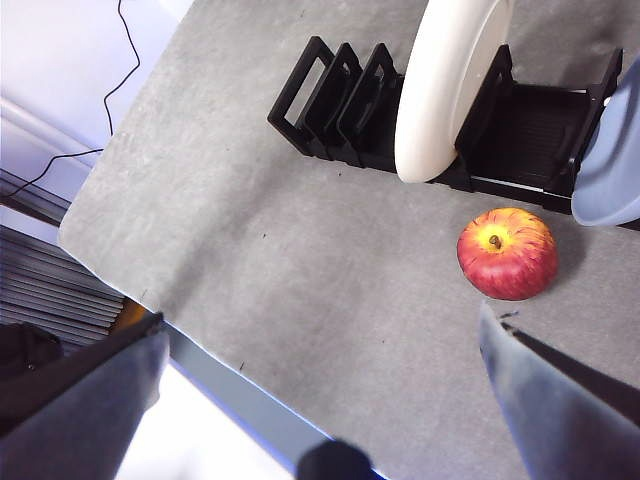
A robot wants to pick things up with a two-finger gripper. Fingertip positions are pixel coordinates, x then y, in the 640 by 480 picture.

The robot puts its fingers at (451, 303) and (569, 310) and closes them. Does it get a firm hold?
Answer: No

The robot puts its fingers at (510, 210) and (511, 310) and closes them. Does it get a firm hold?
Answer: No

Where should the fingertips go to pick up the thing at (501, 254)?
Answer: [[457, 282], [564, 233]]

